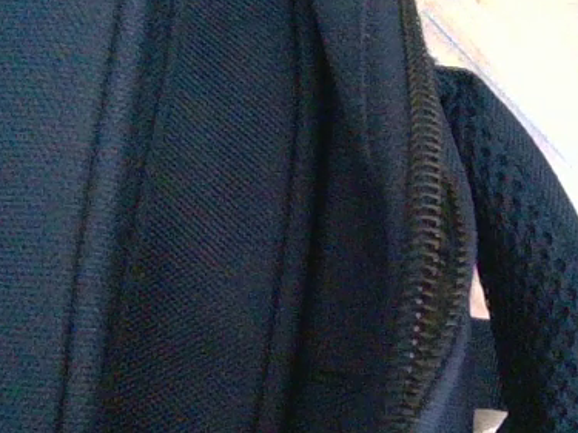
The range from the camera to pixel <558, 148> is 18.7 cm.
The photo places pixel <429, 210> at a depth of 7.6 cm.
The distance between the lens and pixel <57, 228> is 8.2 cm.
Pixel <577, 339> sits 10.0 cm from the camera.
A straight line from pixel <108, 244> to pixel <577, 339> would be 7.8 cm long.
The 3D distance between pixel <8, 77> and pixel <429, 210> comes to 5.8 cm.
